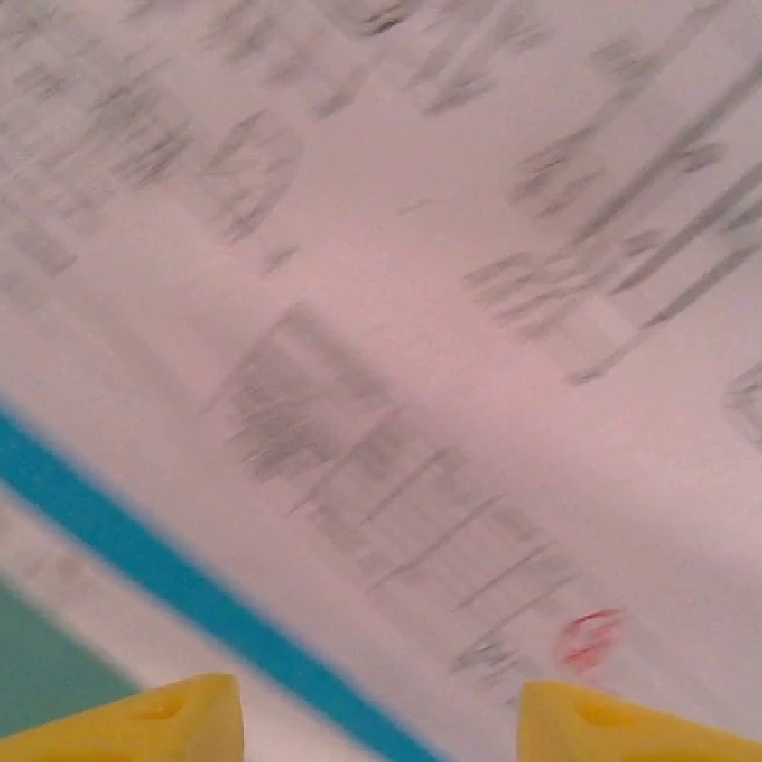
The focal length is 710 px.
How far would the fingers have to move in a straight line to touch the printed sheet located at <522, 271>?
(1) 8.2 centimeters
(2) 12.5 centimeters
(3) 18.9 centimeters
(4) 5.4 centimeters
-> 1
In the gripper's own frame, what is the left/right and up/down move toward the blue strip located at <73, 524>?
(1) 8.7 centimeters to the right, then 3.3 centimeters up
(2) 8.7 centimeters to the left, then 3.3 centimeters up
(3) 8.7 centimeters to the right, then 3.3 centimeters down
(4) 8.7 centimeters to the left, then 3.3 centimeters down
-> 4
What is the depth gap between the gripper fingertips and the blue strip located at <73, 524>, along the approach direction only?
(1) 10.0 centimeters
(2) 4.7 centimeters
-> 1
